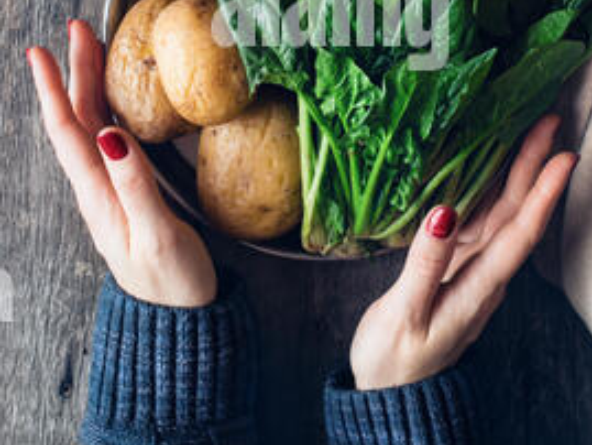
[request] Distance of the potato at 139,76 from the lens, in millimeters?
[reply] 843 mm
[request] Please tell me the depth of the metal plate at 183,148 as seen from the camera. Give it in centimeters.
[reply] 89.5 cm
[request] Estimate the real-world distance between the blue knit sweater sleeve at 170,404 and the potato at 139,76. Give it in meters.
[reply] 0.197 m
